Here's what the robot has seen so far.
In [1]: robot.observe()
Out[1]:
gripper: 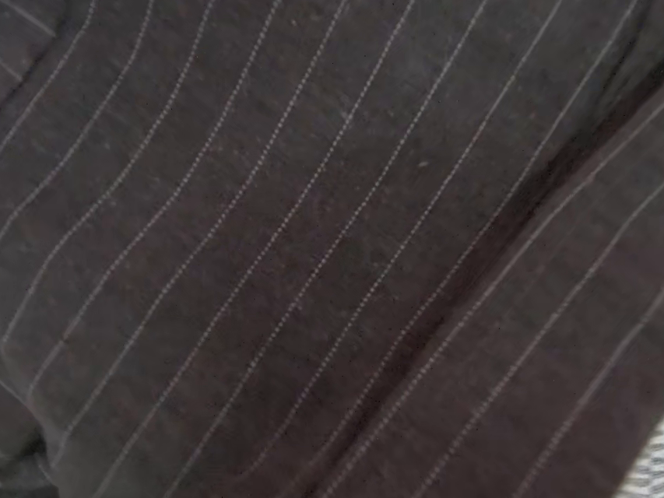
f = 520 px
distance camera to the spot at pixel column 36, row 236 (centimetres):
12.0
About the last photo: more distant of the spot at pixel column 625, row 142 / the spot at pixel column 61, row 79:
spot at pixel column 61, row 79
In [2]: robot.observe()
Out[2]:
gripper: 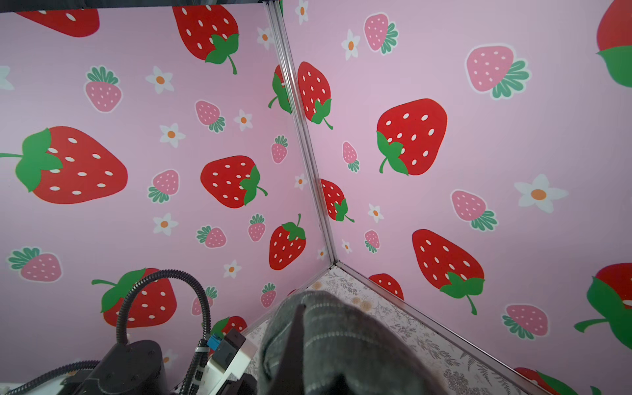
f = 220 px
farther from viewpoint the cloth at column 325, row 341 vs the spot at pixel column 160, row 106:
spot at pixel column 160, row 106
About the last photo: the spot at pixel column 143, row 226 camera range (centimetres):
61.9
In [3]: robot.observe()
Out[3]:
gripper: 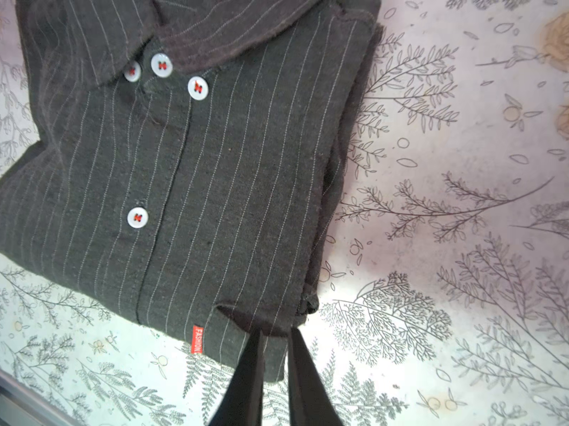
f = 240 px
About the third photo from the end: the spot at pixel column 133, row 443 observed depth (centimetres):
10.3
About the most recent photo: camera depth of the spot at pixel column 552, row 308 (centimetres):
13.8
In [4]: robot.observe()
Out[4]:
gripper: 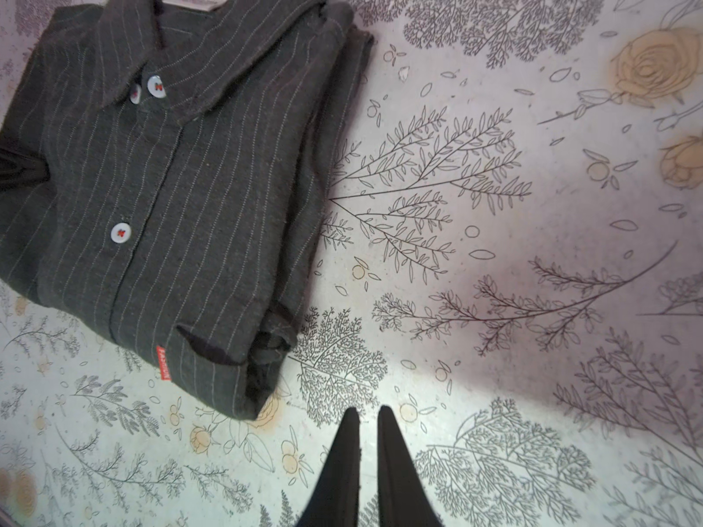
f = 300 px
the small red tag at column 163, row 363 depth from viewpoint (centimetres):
17.8
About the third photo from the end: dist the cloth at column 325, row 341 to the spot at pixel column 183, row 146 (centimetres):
70.8
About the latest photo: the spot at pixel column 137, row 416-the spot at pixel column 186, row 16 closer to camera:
spot at pixel column 186, row 16
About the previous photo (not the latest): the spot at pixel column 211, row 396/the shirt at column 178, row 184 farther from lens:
spot at pixel column 211, row 396
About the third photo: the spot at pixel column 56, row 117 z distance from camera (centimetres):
14.9
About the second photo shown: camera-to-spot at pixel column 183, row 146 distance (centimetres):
64.5
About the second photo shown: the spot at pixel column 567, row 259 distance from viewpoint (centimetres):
37.2
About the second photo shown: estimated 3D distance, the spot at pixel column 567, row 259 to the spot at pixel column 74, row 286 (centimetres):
105.4
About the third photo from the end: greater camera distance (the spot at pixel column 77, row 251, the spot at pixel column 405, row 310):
spot at pixel column 405, row 310
